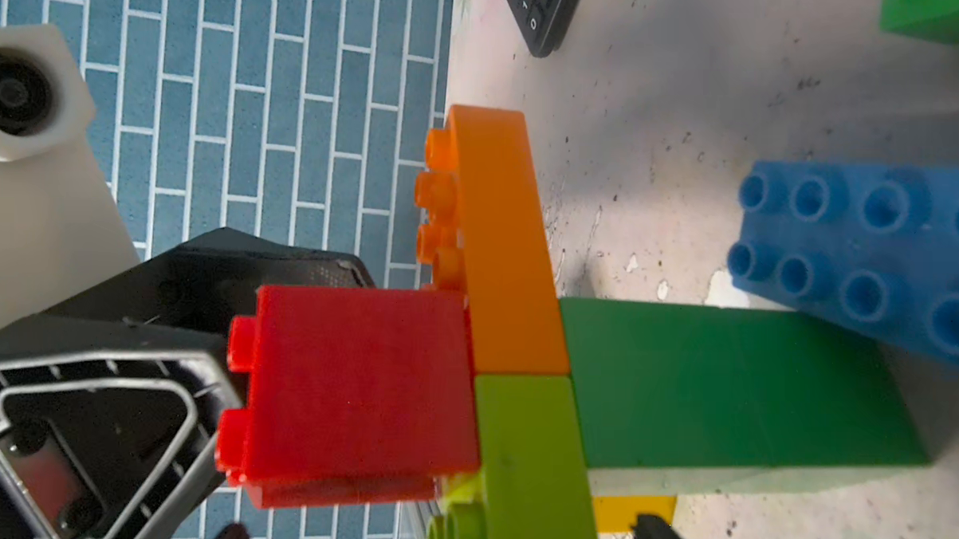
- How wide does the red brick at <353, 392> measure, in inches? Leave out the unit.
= 1.5
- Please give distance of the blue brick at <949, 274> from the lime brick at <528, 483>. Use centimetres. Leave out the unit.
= 7.9
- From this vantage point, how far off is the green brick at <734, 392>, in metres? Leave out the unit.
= 0.109
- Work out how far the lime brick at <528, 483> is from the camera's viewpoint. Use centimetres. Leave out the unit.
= 9.1
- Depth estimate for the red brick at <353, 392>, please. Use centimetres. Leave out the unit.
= 9.4
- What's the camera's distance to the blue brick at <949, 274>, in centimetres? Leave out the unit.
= 9.2
